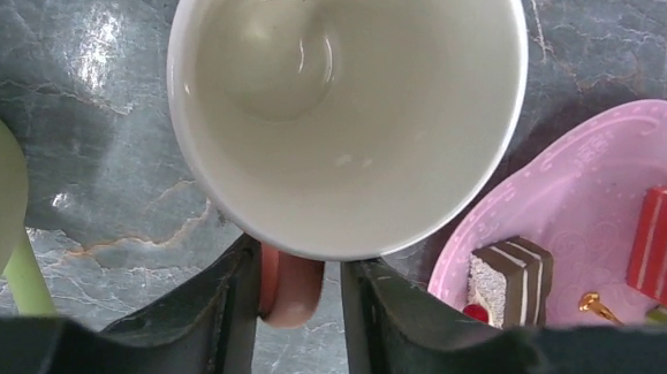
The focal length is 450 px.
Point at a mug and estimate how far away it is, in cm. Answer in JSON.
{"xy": [348, 54], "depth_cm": 15.6}
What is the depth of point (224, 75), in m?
0.166
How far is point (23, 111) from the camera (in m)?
0.173
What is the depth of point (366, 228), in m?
0.110
